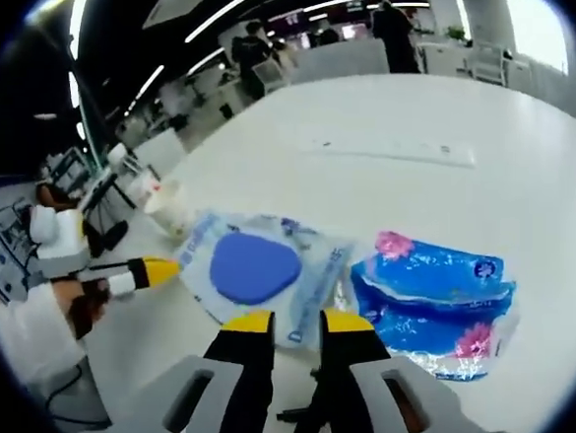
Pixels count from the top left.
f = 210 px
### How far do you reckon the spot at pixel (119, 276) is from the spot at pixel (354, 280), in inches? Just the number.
9

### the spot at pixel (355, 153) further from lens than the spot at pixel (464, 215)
yes

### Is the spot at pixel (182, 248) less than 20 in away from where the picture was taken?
yes

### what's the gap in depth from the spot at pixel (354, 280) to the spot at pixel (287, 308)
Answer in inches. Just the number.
1

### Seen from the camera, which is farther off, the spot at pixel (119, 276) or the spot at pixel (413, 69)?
spot at pixel (413, 69)

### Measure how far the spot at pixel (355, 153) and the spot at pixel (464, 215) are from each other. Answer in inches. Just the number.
7

